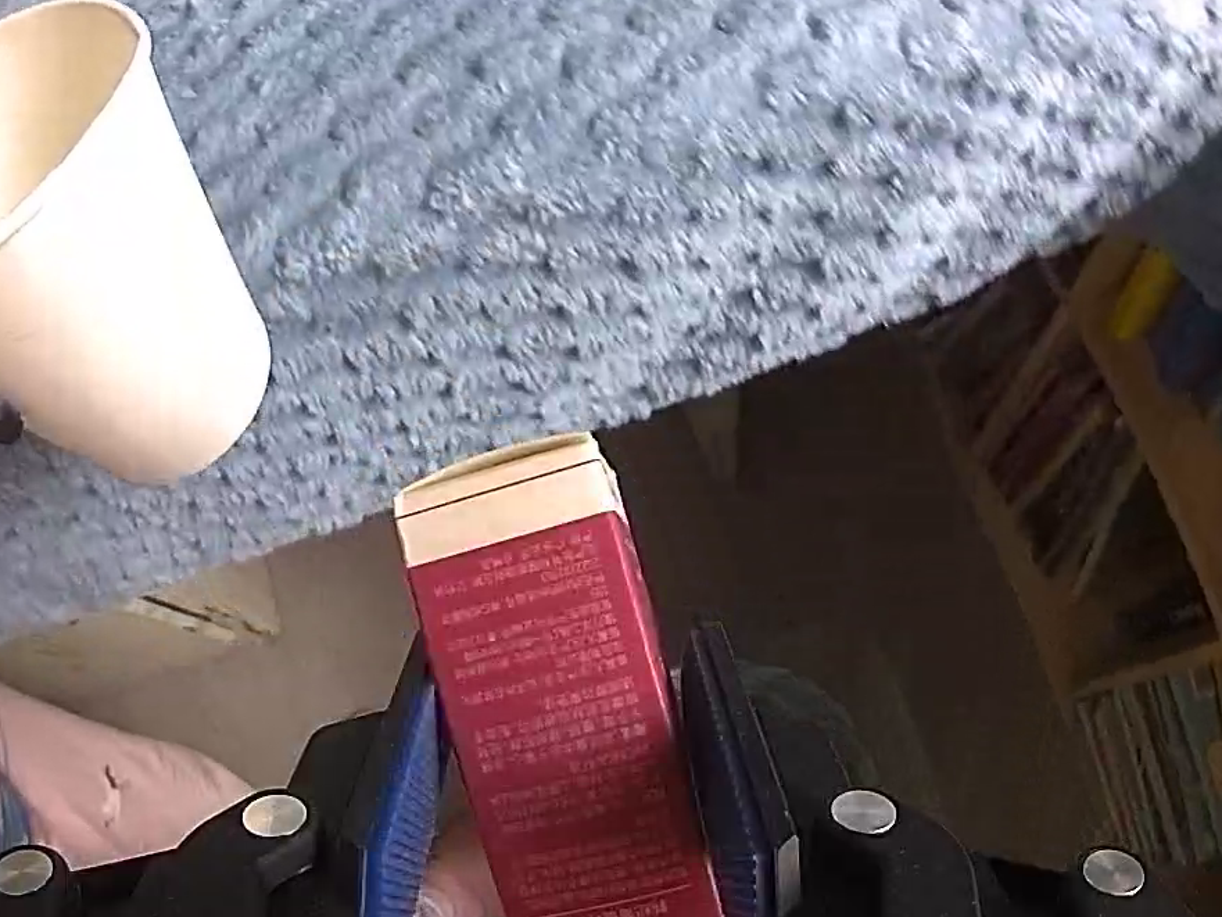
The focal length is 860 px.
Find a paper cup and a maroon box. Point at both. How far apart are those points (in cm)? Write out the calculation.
Paper cup: pixel (13, 228), depth ~ 9.3 cm
Maroon box: pixel (529, 591), depth ~ 10.7 cm
Difference in the image plane ~ 8.3 cm
Depth difference = 10.7 - 9.3 = 1.4 cm
Total distance = sqrt(difference in the image plane**2 + depth difference**2) = sqrt(8.3**2 + 1.4**2) = 8.4 cm
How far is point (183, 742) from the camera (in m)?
0.941
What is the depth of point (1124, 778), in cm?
69.1
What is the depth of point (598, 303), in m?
0.283
